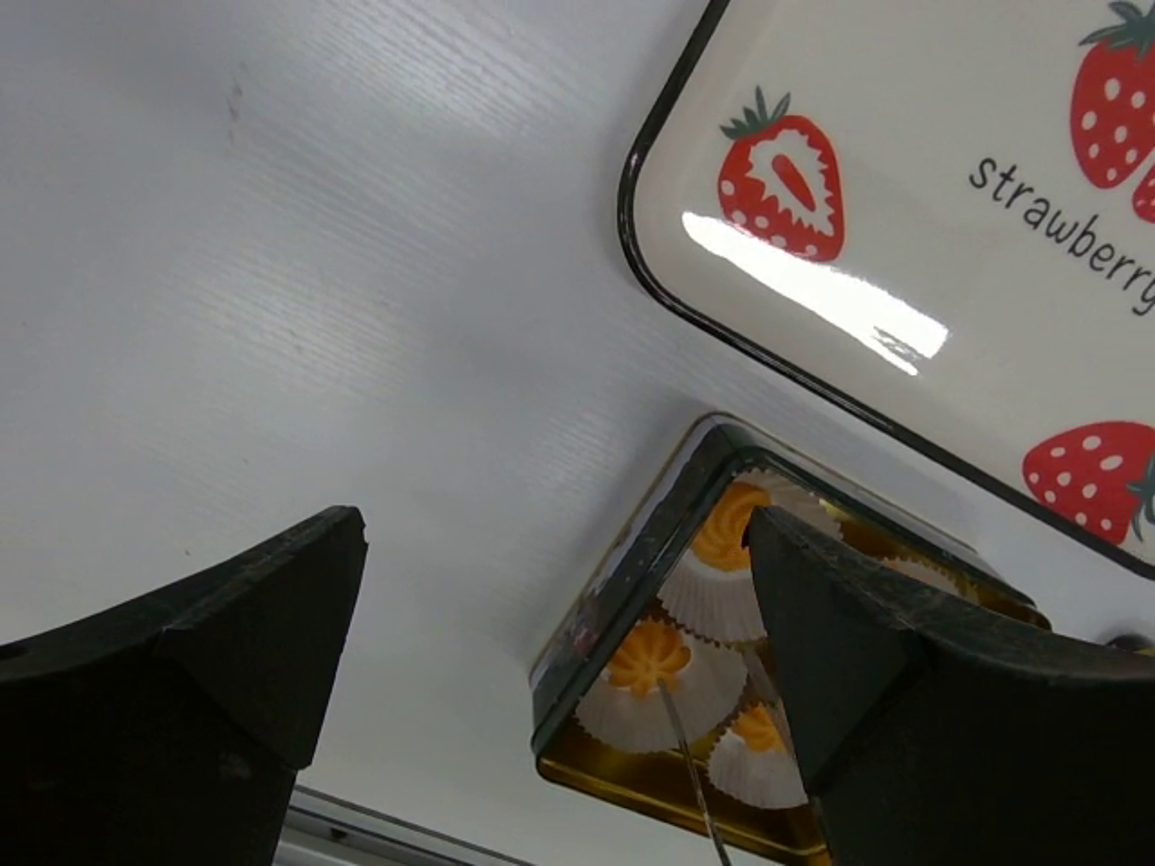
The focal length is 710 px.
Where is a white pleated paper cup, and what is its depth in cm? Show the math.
Location: (764, 780)
Edge pixels: (749, 803), (769, 751)
Apparent size = sqrt((769 - 749)**2 + (803 - 751)**2) = 56 px
Actual size ~ 2.8 cm
Depth = focal length * actual size / apparent size = 710 * 2.8 / 56 = 35.5 cm
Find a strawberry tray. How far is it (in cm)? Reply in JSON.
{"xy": [892, 197], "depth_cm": 27.4}
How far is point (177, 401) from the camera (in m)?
0.285
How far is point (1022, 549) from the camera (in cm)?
34.5
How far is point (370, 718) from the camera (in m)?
0.354
